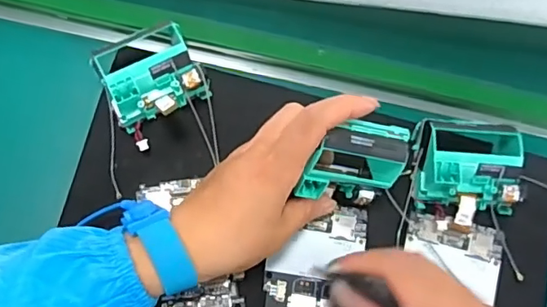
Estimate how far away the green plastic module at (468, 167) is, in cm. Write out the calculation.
Edge pixels: (416, 167), (522, 167)
Real span ≈ 7.4 cm
Span in the image = 522 - 416 = 106 px
Focal length ≈ 530 px
Depth = focal length × real span / span in the image = 530 × 7.4 / 106 = 37.0 cm
